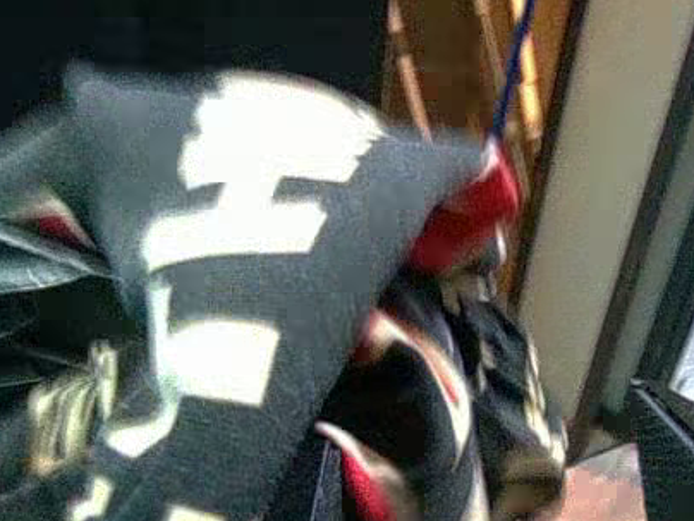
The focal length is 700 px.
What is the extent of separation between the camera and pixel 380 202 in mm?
100

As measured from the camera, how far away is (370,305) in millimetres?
94

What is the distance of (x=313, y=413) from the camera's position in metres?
0.082

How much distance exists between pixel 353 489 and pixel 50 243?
63 mm

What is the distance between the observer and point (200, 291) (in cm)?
8.1

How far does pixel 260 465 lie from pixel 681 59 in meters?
0.951

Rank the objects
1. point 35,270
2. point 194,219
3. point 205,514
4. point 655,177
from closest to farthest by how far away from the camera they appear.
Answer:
point 205,514
point 194,219
point 35,270
point 655,177

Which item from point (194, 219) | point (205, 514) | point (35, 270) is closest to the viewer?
point (205, 514)

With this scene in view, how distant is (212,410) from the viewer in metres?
0.073

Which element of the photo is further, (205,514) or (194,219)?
(194,219)

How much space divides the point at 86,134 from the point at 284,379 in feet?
0.207

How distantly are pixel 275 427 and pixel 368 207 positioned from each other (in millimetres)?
35

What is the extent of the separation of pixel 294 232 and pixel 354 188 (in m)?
0.015

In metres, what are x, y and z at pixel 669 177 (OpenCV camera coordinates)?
(0.438, -0.113, 0.920)

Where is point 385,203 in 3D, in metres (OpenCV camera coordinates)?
(0.006, -0.008, 0.100)

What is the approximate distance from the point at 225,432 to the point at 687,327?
103.4 centimetres

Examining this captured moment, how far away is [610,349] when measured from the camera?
1.043 meters

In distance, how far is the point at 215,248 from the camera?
85 mm

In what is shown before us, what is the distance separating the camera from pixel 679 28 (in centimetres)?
86.7

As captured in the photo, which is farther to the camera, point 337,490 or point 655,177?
point 655,177

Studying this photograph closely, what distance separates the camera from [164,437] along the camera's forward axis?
7.2 centimetres

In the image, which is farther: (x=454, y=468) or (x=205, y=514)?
(x=454, y=468)

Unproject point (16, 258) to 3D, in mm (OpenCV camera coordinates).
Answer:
(-53, 0, 119)
